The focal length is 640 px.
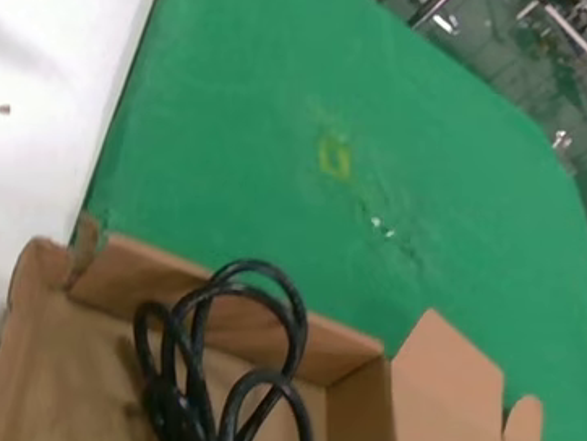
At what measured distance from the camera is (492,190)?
69.7 centimetres

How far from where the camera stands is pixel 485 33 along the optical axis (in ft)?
12.123

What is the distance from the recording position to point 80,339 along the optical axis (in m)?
0.311

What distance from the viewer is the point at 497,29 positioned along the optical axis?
151.19 inches

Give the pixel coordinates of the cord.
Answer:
[221,401]

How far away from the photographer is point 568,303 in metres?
0.675

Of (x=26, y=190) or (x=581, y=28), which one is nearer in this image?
(x=26, y=190)

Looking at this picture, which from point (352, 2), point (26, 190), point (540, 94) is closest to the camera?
point (26, 190)

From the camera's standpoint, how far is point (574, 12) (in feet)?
14.579

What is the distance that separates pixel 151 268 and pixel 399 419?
164 mm

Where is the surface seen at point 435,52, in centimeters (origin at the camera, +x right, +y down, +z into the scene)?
(17.4, -20.5, 79.3)

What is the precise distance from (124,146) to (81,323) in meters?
0.124

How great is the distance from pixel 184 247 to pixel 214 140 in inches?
3.96

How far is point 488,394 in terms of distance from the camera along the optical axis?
1.512 feet

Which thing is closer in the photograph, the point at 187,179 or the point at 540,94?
the point at 187,179

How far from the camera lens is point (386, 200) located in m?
0.555

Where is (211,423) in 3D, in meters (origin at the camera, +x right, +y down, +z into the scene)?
(-0.037, 0.092, 0.281)

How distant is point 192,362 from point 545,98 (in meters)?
3.864
